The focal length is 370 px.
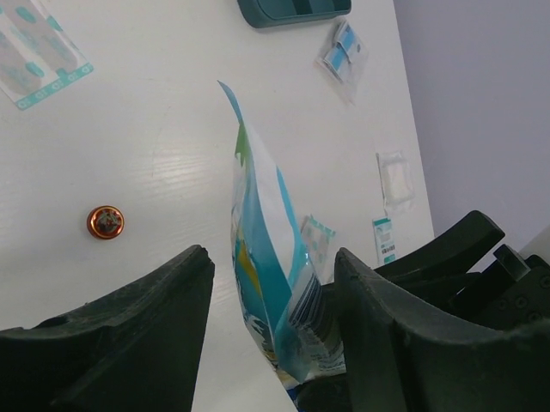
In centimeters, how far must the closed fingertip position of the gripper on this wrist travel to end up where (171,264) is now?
4.4

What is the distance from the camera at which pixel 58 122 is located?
27.3 centimetres

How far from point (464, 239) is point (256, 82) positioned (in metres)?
0.30

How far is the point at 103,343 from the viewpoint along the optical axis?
63 mm

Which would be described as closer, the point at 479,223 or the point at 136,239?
the point at 479,223

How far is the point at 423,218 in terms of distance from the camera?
714mm

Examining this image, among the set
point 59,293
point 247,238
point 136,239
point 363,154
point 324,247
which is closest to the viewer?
point 247,238

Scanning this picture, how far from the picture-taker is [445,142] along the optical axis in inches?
28.78

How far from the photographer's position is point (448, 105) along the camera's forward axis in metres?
0.72

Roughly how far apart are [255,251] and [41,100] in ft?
0.80

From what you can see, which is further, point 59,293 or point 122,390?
point 59,293

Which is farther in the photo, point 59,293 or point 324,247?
point 324,247

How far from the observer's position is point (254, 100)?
419 mm

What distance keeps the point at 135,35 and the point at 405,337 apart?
342 mm

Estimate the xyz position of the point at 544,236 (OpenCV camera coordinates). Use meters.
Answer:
(0.144, 0.016, 0.193)

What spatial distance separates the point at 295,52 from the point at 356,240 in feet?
0.88

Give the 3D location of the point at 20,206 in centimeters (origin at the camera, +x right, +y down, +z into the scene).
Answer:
(-17.0, 0.0, 25.1)

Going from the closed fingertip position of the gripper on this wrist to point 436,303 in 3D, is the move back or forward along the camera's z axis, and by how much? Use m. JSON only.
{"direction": "forward", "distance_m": 0.057}

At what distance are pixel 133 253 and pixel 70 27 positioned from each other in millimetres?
180

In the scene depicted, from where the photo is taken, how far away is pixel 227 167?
380 millimetres

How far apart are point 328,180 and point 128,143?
0.27 meters

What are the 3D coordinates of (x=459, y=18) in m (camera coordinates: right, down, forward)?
(0.341, -0.347, 0.680)

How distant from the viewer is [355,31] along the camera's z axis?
1.949 feet

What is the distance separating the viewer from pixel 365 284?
0.328 feet

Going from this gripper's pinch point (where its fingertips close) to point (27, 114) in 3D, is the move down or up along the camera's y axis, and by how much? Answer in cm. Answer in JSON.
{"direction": "up", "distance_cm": 8.1}

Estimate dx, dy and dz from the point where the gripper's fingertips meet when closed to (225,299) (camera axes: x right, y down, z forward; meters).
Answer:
(-0.047, 0.073, 0.213)

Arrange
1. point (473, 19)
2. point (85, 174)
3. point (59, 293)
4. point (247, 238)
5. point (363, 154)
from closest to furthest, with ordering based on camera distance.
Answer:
1. point (247, 238)
2. point (59, 293)
3. point (85, 174)
4. point (363, 154)
5. point (473, 19)
